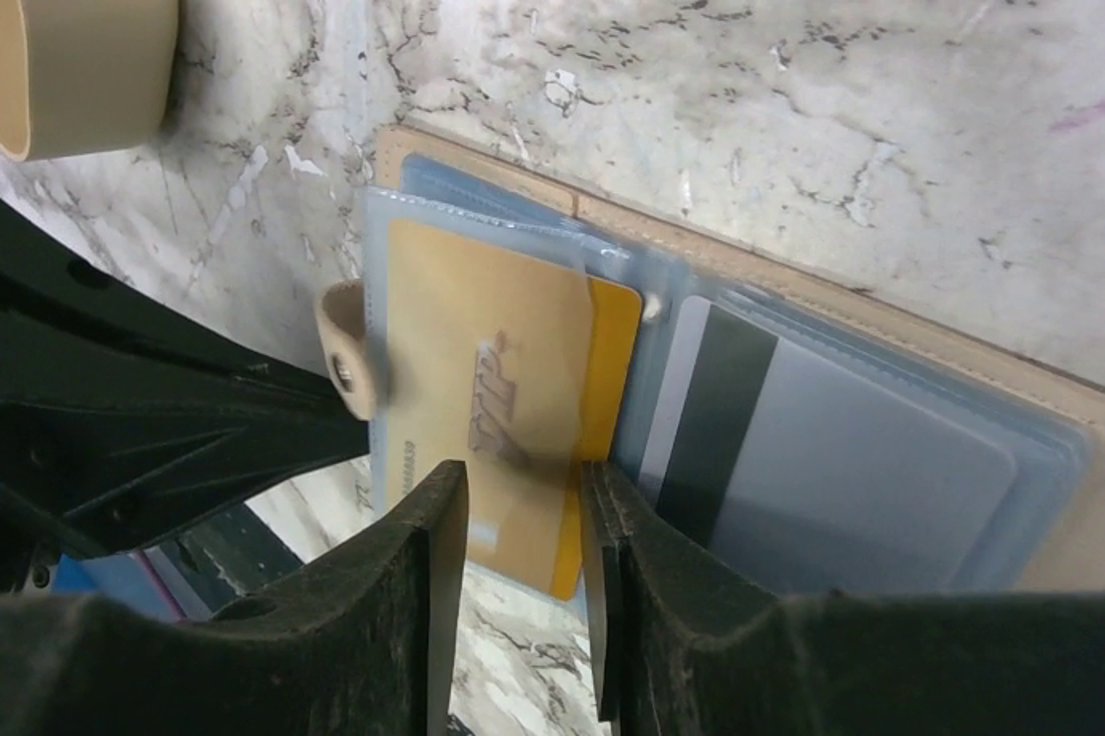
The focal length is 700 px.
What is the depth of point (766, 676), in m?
0.039
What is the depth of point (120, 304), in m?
0.164
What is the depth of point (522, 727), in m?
0.220
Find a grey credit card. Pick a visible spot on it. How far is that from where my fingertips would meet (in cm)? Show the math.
Where the fingertips would meet: at (526, 474), depth: about 14.9 cm
Grey credit card: at (833, 487), depth: about 11.4 cm
Ahead = object depth - fingertip depth = 11.4 - 14.9 = -3.5 cm
Right of the fingertips: about 5.2 cm
Down from the fingertips: about -0.2 cm
Distance = sqrt(ahead^2 + right^2 + down^2) = sqrt((-3.5)^2 + 5.2^2 + (-0.2)^2) = 6.3 cm
